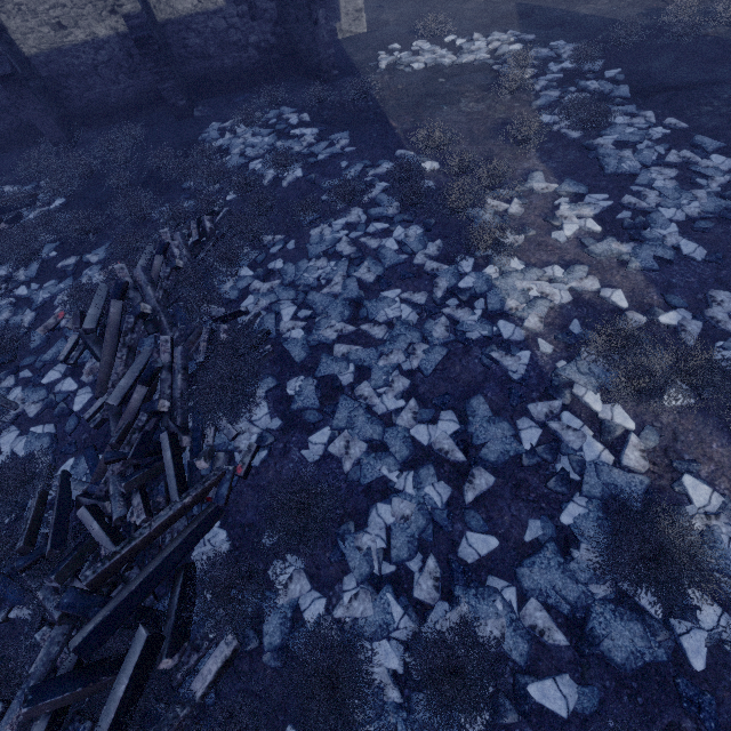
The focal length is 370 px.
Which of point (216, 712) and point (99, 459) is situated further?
point (99, 459)

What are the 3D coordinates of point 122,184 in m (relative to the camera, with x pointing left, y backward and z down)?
(6.98, -10.51, -5.20)

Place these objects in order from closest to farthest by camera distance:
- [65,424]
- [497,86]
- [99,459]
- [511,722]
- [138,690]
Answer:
1. [511,722]
2. [138,690]
3. [99,459]
4. [65,424]
5. [497,86]

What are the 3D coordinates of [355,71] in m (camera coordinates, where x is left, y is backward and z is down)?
(0.33, -12.60, -10.14)

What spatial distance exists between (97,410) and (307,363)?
12.4 feet

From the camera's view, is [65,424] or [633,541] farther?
[65,424]

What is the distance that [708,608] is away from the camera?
385 cm

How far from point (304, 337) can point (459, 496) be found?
3.70 m

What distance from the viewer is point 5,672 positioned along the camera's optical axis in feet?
14.3

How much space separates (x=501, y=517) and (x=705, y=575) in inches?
81.1

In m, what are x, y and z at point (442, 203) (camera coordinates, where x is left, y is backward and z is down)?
(-1.72, -8.14, -3.60)

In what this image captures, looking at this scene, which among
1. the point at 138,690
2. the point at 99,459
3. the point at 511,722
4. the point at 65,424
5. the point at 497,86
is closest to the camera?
the point at 511,722

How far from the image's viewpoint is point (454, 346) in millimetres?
6129

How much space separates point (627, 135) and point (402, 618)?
35.0ft

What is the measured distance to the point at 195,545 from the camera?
16.0 feet

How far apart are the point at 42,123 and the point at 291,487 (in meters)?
15.4

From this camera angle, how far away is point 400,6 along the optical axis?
607 inches

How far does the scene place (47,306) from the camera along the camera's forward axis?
832cm

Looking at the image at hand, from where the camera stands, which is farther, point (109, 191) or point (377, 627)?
point (109, 191)

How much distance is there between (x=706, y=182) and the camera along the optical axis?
7.20m

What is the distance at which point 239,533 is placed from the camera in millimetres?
5047

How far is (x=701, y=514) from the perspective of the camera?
430cm

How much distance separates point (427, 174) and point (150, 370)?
7.45 m
